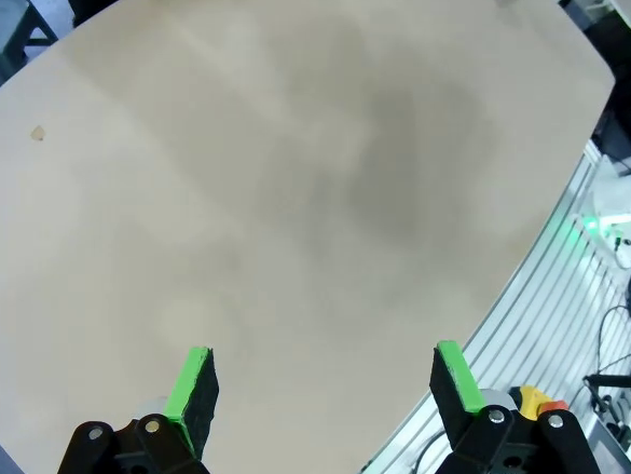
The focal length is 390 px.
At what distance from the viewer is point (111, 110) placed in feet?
1.191

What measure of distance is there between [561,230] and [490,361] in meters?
0.310

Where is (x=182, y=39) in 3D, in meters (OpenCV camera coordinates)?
(-0.155, -0.229, 0.399)

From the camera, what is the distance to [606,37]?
1237 mm

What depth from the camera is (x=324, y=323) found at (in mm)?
380

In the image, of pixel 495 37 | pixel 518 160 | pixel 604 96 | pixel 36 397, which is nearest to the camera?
pixel 36 397

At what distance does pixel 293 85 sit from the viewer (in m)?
0.421

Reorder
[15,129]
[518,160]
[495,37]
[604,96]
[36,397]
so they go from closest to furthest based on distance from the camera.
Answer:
[36,397], [15,129], [518,160], [495,37], [604,96]

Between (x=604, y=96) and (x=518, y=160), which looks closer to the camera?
(x=518, y=160)

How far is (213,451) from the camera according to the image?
32.7 centimetres

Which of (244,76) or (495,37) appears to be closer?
(244,76)

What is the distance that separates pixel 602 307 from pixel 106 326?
2.889 ft

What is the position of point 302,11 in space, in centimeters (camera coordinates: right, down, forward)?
(-1.8, -29.0, 44.7)

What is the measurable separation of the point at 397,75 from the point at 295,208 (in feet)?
0.745

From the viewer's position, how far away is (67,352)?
1.015 feet

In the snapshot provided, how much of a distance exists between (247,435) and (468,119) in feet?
1.515

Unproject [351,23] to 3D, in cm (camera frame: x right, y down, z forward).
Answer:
(4.5, -28.1, 46.2)

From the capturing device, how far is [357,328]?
387mm

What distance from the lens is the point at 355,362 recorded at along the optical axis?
14.95 inches

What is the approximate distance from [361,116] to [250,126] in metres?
0.129

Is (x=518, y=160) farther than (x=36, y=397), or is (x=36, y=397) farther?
(x=518, y=160)

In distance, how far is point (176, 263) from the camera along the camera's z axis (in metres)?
0.354

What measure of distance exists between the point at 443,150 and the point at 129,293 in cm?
38.7
